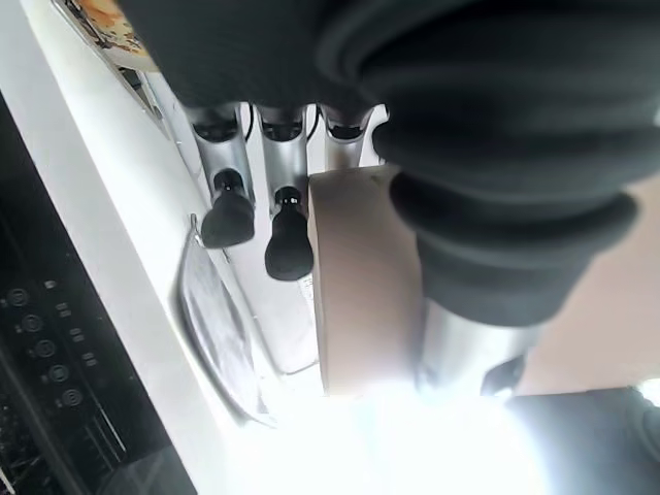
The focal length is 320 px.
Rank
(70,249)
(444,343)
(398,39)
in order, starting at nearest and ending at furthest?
(398,39) → (444,343) → (70,249)

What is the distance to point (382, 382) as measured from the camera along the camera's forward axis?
10.5 cm

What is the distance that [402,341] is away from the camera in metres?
0.097

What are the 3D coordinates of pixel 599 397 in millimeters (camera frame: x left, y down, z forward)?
(-106, 51, 125)

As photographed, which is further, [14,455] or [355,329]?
[14,455]

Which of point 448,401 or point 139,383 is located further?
point 139,383

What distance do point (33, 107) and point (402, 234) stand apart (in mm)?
269

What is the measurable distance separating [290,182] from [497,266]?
3.65 inches

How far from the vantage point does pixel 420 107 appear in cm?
5.4

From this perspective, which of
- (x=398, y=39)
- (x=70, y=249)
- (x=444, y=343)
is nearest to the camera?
(x=398, y=39)

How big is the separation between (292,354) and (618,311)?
2.498 feet

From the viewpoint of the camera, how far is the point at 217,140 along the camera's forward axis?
0.112 metres

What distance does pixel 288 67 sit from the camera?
0.069 m

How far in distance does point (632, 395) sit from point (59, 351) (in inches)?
14.65

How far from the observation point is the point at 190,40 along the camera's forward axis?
6.4 centimetres

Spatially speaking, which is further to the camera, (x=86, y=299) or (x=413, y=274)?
(x=86, y=299)

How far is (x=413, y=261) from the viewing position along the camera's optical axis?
0.093m

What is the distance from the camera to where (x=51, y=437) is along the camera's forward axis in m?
0.263

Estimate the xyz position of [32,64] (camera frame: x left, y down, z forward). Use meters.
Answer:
(0.200, -0.137, 0.209)

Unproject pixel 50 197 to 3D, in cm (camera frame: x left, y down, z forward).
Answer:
(21.4, -5.4, 24.3)

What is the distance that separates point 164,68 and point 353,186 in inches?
2.37

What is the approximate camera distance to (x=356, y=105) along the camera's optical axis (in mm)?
83

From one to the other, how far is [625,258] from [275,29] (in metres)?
0.107
